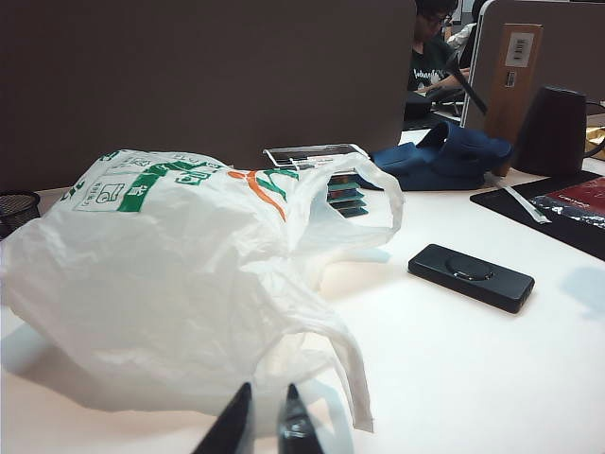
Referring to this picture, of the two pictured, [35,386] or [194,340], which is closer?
[194,340]

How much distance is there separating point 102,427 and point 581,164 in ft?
3.309

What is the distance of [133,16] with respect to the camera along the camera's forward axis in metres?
0.644

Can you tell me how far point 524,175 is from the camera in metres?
0.934

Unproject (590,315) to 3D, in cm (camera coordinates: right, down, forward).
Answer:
(32.1, 10.0, 49.5)

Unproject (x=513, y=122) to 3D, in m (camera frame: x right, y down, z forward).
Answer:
(0.412, -0.215, 0.876)

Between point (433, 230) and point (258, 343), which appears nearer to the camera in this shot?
point (258, 343)

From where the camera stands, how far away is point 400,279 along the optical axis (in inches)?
21.95

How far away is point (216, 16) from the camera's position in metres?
0.699

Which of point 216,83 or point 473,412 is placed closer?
point 473,412

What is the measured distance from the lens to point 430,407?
0.376m

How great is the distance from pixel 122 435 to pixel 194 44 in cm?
58.5

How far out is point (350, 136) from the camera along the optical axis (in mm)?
922

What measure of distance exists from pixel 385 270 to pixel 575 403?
0.849ft

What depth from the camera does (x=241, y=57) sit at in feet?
2.444

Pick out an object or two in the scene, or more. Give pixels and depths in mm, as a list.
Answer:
- power bank (472, 276): 529 mm
- bag (171, 266): 351 mm

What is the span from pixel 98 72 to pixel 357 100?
0.483 meters

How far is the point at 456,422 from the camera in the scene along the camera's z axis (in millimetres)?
363
